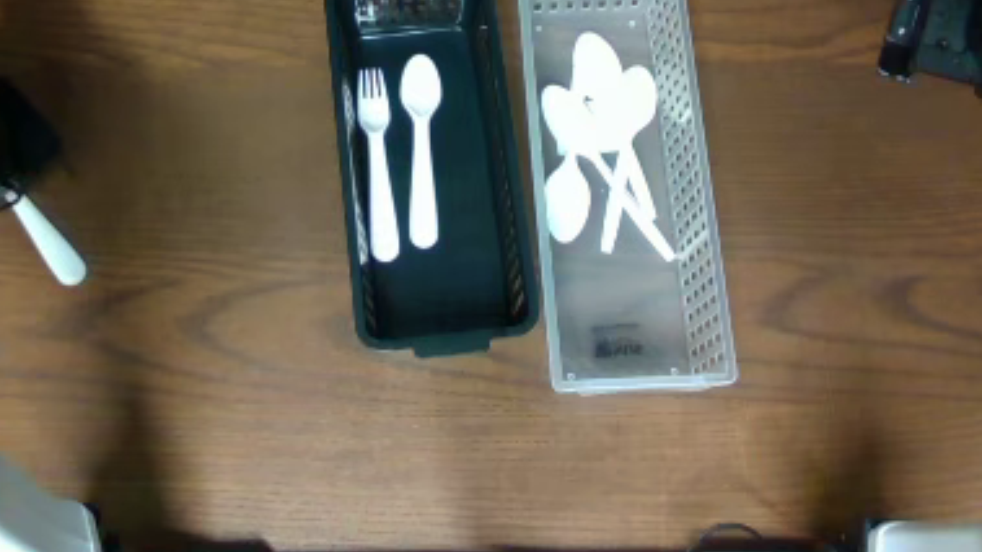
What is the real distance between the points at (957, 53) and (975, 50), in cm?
1.1
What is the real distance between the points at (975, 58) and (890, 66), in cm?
4.8
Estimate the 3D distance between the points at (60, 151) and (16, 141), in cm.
4.6
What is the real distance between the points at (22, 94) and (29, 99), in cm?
0.7
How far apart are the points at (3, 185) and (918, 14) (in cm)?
61.3
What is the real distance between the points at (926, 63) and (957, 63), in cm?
1.6
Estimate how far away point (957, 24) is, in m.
0.648
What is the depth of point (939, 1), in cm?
65.1
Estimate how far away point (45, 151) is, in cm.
85.1
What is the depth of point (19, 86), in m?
0.855
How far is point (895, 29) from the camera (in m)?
0.672
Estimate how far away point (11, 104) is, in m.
0.852
